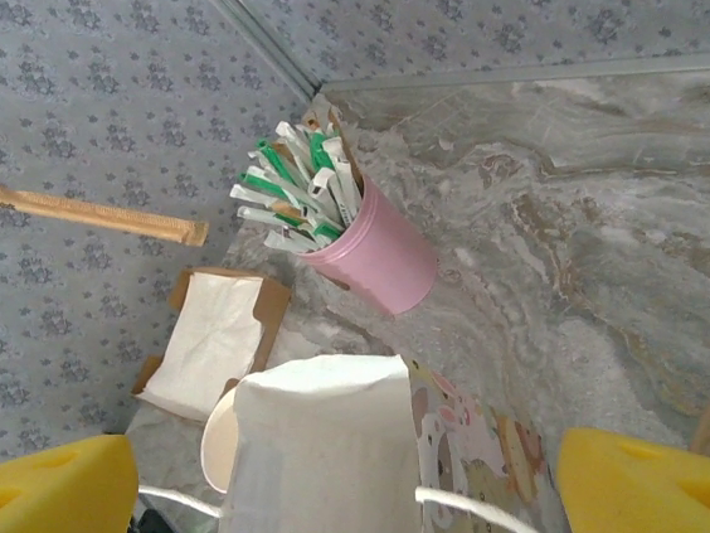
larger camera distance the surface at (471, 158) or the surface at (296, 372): The surface at (471, 158).
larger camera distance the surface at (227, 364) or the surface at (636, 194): The surface at (227, 364).
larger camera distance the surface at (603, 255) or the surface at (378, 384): The surface at (603, 255).
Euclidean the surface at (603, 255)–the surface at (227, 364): 47.5 cm.
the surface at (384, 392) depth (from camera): 29.5 cm.
